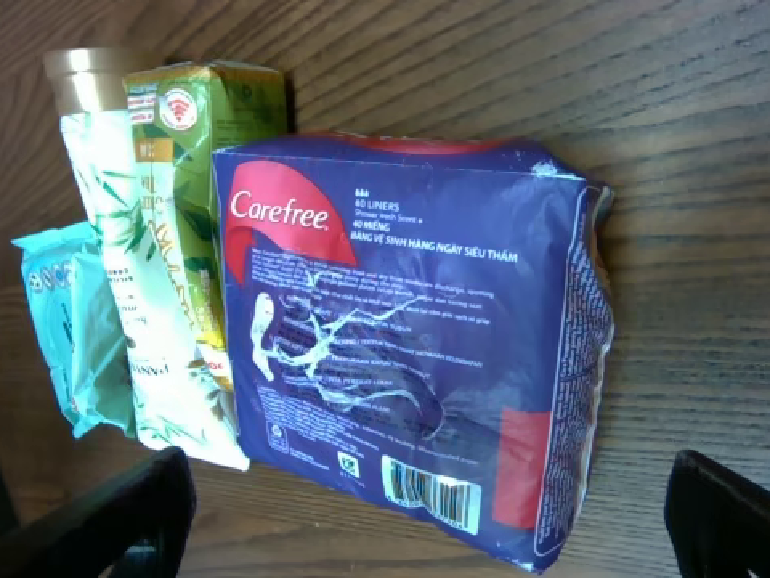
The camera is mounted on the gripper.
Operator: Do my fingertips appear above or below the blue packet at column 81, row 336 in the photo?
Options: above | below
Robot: below
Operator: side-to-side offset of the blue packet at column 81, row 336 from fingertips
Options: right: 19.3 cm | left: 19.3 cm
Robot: left: 19.3 cm
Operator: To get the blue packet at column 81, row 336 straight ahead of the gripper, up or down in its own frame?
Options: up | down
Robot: down
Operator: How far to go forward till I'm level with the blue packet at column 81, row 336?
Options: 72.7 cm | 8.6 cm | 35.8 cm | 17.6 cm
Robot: 17.6 cm
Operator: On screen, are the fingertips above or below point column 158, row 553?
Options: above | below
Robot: above
